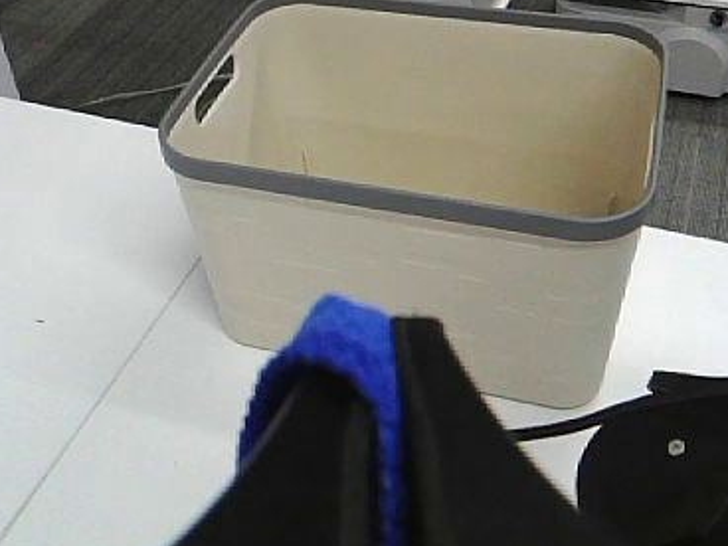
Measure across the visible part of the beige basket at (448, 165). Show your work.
Physical size ≈ 34.3 cm
Opposite edges: (160, 129), (637, 225)
Size in pixels = √((637 - 160)² + (225 - 129)²) = 487 px
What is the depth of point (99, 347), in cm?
81.9
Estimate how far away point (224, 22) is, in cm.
270.8
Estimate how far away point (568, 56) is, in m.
0.81
